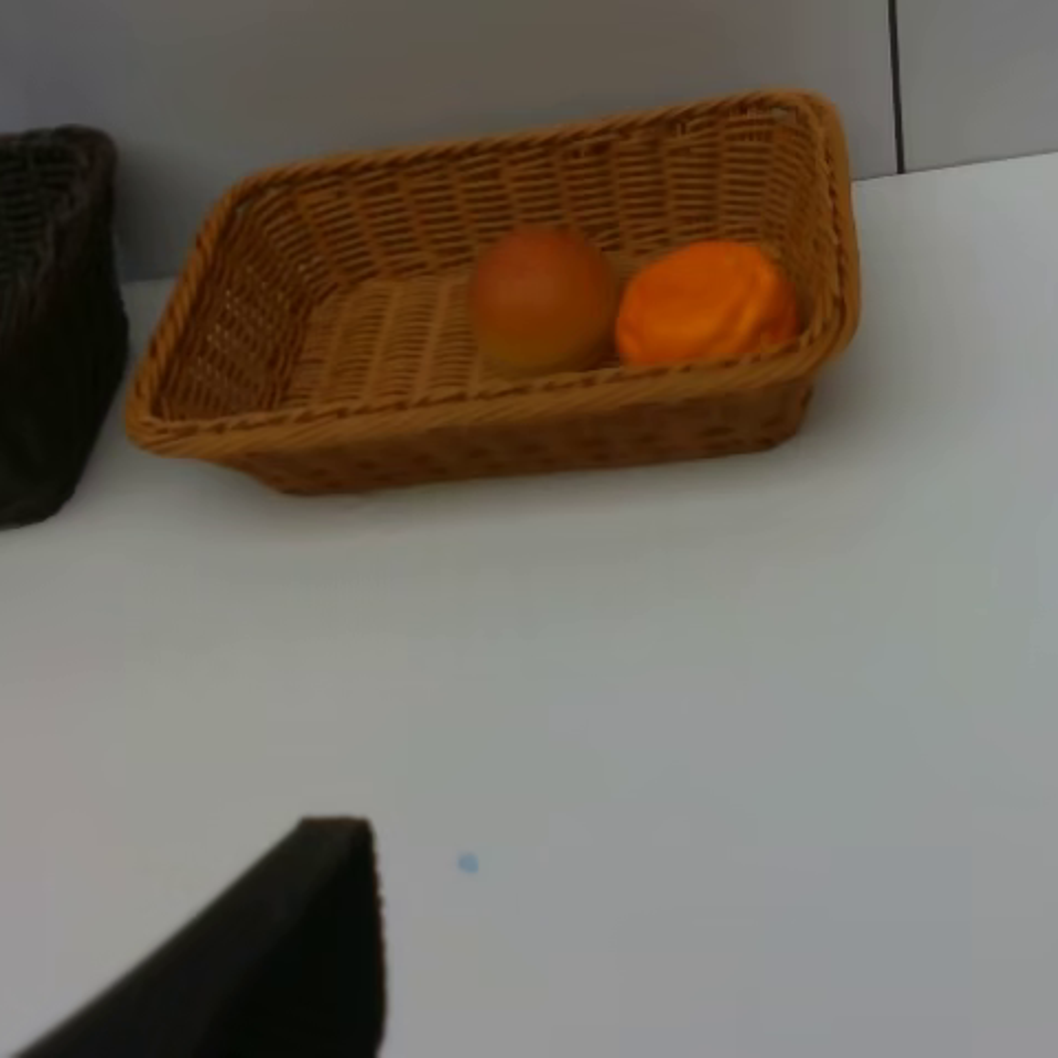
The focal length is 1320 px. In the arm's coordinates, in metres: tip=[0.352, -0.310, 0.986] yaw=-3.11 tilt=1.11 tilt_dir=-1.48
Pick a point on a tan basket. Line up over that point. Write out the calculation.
Tan basket: pixel (494, 428)
Spot straight below the gripper: below the image
Gap right in the image ~ -0.110 m
Gap up in the image ~ 0.312 m
Image right, in the arm's axes = (cos(yaw), sin(yaw)) = (cos(-3.11), sin(-3.11)) = (-1.000, -0.032)
Image up, in the arm's axes = (-sin(yaw), cos(yaw)) = (0.032, -1.000)
Move = gap right * image right + gap up * image up = -0.110 * (-1.000, -0.032) + 0.312 * (0.032, -1.000) = (0.120, -0.308) m
Goal = tip + move = (0.352, -0.310) + (0.120, -0.308) = (0.472, -0.618) m
Length of the move = sqrt(0.120**2 + (-0.308)**2) = 0.331 m
Lined up already (within 0.02 m)? 0.331 >= 0.02, so no
